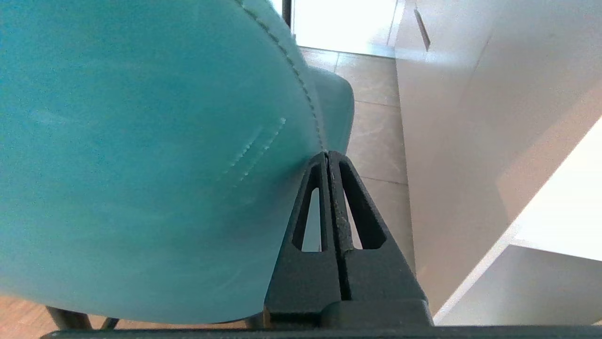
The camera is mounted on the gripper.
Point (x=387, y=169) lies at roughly 1289 millimeters from the camera.
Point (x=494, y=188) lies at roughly 470 millimeters from the camera.
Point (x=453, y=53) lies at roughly 786 millimeters from the camera.
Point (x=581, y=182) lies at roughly 348 millimeters from the camera.
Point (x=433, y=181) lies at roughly 785 millimeters from the camera.
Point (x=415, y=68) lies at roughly 1275 millimeters from the camera.
